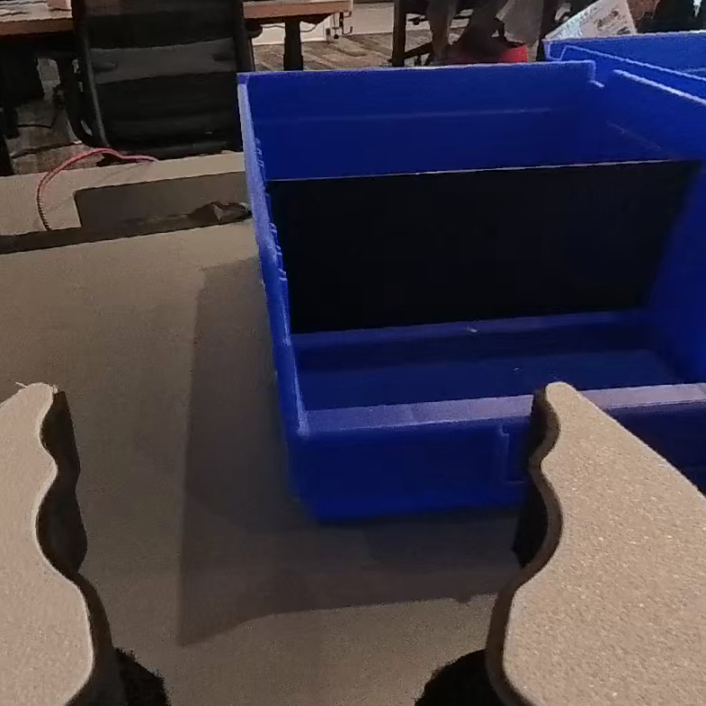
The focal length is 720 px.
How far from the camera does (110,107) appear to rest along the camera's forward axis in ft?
6.787

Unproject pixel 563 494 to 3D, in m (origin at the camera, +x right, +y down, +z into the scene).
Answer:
(0.027, 0.020, 0.097)

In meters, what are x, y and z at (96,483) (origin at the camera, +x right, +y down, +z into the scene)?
(-0.099, 0.051, 0.264)

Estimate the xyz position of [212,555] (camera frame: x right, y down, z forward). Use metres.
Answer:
(-0.048, 0.069, 0.234)

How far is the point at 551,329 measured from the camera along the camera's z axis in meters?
0.372

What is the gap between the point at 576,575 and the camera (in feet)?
0.271

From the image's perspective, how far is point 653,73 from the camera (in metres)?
0.439

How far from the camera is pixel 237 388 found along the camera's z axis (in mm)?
327

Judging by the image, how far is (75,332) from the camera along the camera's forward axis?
37.2cm

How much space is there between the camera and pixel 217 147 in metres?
2.236

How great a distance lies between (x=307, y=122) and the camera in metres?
0.448

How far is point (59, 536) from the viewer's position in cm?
9.1
